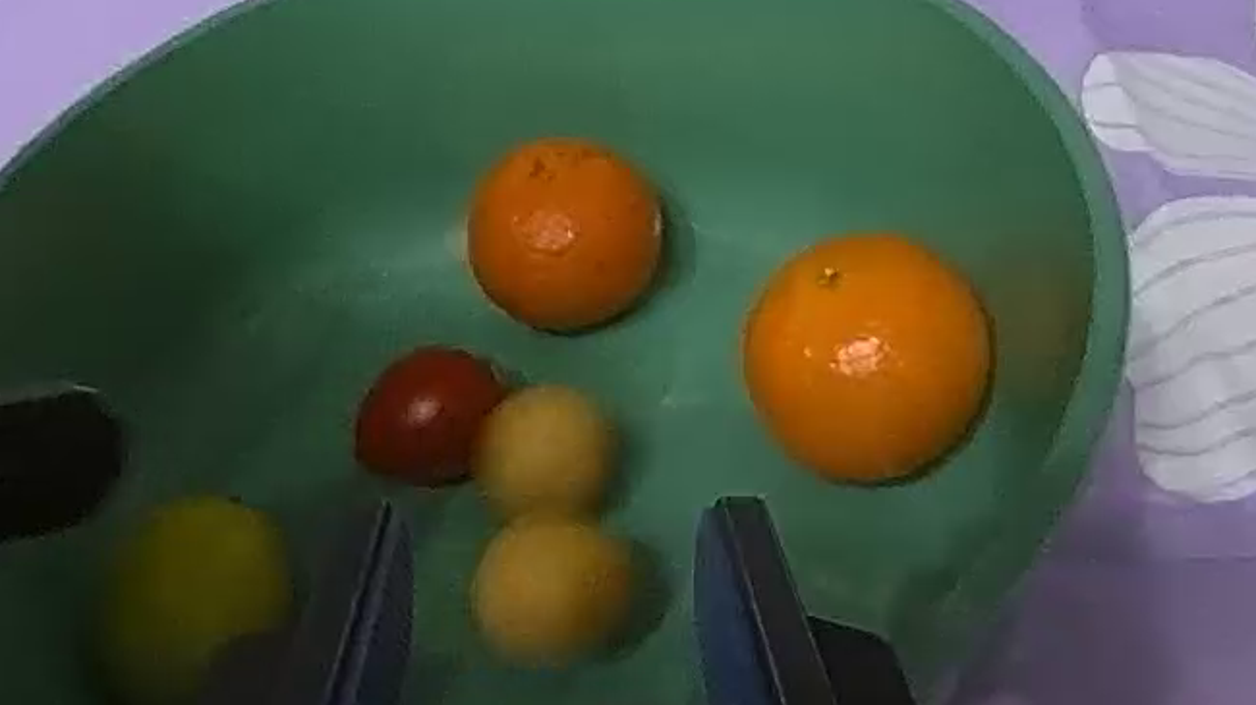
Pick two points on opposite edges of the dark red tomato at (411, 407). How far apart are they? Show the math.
True size ≈ 2.4 cm
Endpoints: (369, 388), (477, 437)
Size in pixels = √((477 - 369)² + (437 - 388)²) = 119 px
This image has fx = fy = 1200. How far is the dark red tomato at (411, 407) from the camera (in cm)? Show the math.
Depth = focal length · true size / size in pixels = 1200 · 2.4 / 119 = 24.2 cm
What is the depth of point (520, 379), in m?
0.254
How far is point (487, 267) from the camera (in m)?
0.256
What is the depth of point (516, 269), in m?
0.252
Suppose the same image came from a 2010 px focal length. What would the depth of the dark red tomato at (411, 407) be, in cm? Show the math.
Depth = focal length · true size / size in pixels = 2010 · 2.4 / 119 = 40.5 cm
